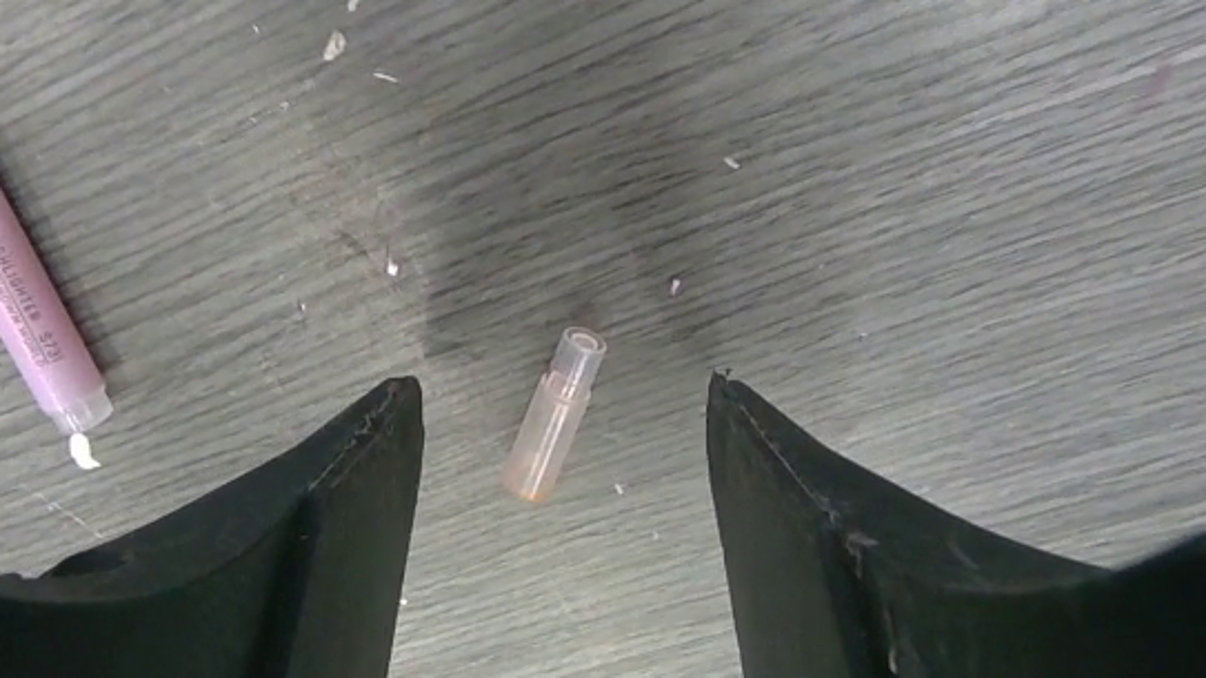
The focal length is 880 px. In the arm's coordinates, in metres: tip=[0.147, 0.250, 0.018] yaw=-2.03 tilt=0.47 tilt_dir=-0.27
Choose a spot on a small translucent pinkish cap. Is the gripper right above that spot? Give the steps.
Small translucent pinkish cap: pixel (565, 390)
Spot straight below the gripper: (561, 376)
Gap right in the picture ≈ 0.000 m
Gap up in the picture ≈ -0.003 m
Picture right, in the arm's axes = (cos(yaw), sin(yaw)) = (cos(-2.03), sin(-2.03)) = (-0.443, -0.896)
Picture up, in the arm's axes = (-sin(yaw), cos(yaw)) = (0.896, -0.443)
Move = gap right × picture right + gap up × picture up = 0.000 × (-0.443, -0.896) + (-0.003) × (0.896, -0.443) = (-0.003, 0.001) m
Target = tip + move = (0.147, 0.250) + (-0.003, 0.001) = (0.144, 0.251) m
Length of the move = √((-0.003)² + 0.001²) = 0.003 m
Lined up (within 0.02 m)? 0.003 < 0.02, so yes
